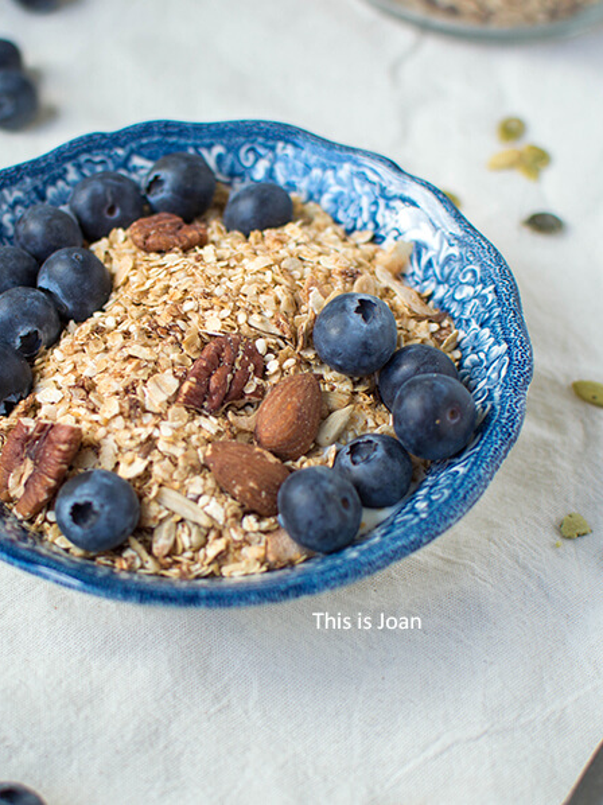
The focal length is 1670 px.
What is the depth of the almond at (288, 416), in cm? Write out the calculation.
Endpoints: (289, 375), (288, 459)
Real size ≈ 1.9 cm
Size in pixels = √((289 - 288)² + (459 - 375)²) = 84 px
Depth = focal length × real size / size in pixels = 1670 × 1.9 / 84 = 37.8 cm
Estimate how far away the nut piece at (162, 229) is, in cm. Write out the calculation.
Endpoints: (128, 234), (205, 229)
Real size ≈ 2.0 cm
Size in pixels = √((205 - 128)² + (234 - 229)²) = 77 px
Depth = focal length × real size / size in pixels = 1670 × 2.0 / 77 = 43.4 cm
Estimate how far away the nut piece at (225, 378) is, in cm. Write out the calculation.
Endpoints: (249, 338), (192, 407)
Real size ≈ 2.1 cm
Size in pixels = √((249 - 192)² + (407 - 338)²) = 89 px
Depth = focal length × real size / size in pixels = 1670 × 2.1 / 89 = 39.4 cm
